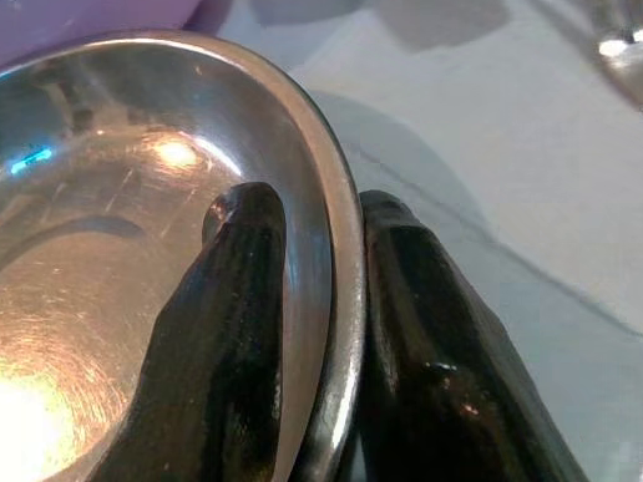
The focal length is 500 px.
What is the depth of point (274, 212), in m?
0.087
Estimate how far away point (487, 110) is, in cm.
12.9
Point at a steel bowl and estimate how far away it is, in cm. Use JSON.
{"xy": [34, 204], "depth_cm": 16.8}
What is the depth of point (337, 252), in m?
0.078
